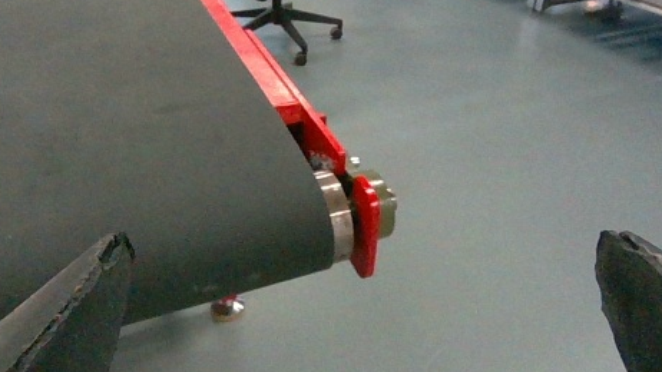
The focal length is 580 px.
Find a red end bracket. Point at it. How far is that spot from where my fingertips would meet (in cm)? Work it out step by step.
Where the fingertips would meet: at (358, 257), depth ≈ 10.1 cm
Red end bracket: at (367, 223), depth ≈ 49.5 cm
Ahead = object depth − fingertip depth = 49.5 − 10.1 = 39.4 cm
Right of the fingertips ≈ 4.3 cm
Down from the fingertips ≈ 6.0 cm
Distance = √(ahead² + right² + down²) = √(39.4² + 4.3² + 6.0²) = 40.1 cm
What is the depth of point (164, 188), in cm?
48.7
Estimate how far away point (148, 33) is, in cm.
79.3
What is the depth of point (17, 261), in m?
0.417
